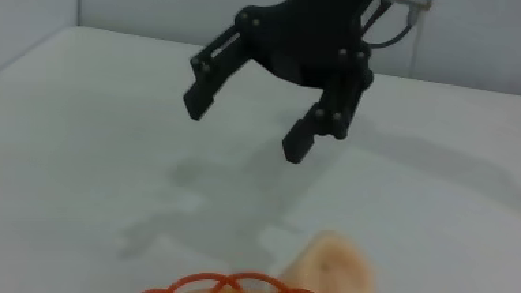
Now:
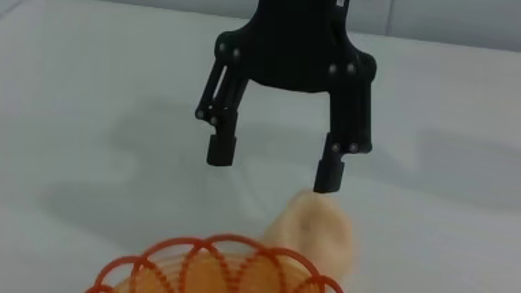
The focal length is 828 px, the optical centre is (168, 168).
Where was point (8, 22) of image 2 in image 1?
[40, 52]
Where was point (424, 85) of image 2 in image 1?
[446, 130]
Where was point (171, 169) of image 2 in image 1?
[194, 205]
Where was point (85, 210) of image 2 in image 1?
[110, 242]
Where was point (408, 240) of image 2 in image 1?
[426, 285]
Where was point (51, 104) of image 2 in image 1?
[79, 135]
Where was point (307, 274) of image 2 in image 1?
out of view
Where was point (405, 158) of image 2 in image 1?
[425, 203]
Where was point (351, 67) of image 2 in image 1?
moved
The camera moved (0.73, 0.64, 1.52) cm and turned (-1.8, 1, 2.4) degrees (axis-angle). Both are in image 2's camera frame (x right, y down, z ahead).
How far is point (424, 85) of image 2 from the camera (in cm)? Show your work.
Same point in image 1: (446, 130)
Lens distortion: small
Corrected for the turn = (446, 130) rotated by (1.8, -1, -2.4) degrees = (428, 93)
Parallax in y = 93 - 85 = 8 px, too small to triangulate
Depth ≈ 77.7 cm
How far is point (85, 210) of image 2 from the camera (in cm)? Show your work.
Same point in image 1: (110, 242)
Lens distortion: small
Corrected for the turn = (110, 242) rotated by (1.8, -1, -2.4) degrees = (98, 219)
Parallax in x = 98 - 85 = 13 px
Pixels from centre = 98 - 168 = -70 px
Depth = (focal length × move right - pixels from centre × move ahead) / parallax = (828 × 0.73 - (-70) × 1.52) / 13 = (604.44 - (-106.4)) / 13 = 710.84 / 13 = 54.7 cm
